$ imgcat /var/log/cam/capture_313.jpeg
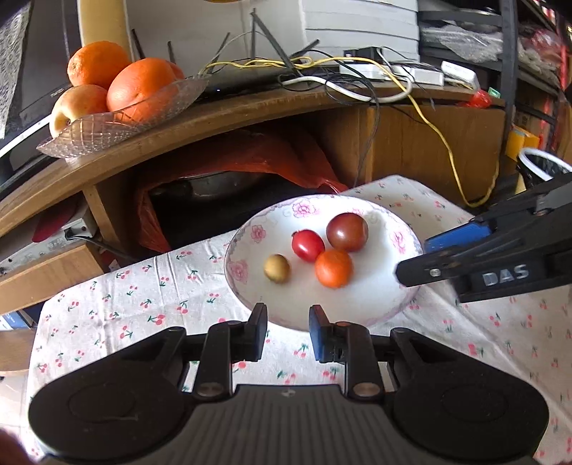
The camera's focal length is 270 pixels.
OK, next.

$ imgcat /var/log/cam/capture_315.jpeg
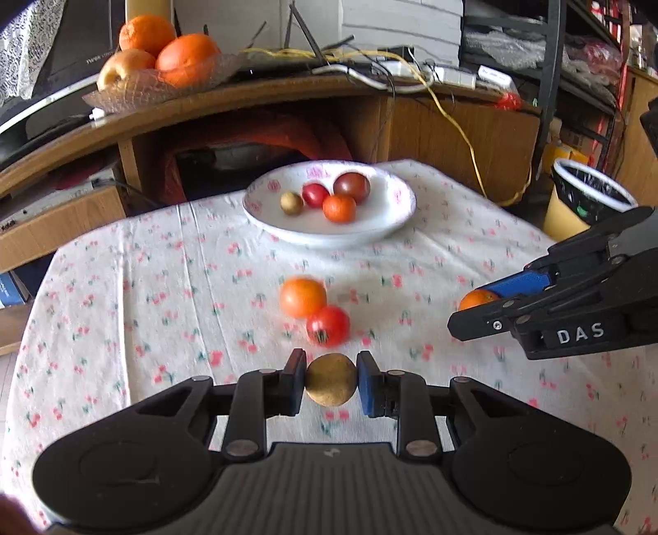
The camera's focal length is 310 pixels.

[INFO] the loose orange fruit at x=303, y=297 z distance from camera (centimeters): 21
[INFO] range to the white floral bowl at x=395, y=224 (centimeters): 28
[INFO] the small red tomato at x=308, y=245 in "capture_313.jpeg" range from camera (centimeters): 26
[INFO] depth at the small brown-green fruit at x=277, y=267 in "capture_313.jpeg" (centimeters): 25
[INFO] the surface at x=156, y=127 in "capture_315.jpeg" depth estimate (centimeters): 32
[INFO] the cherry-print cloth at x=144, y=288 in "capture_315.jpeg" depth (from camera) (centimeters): 24
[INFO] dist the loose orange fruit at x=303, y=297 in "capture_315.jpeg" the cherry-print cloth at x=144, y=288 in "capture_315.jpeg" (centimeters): 15
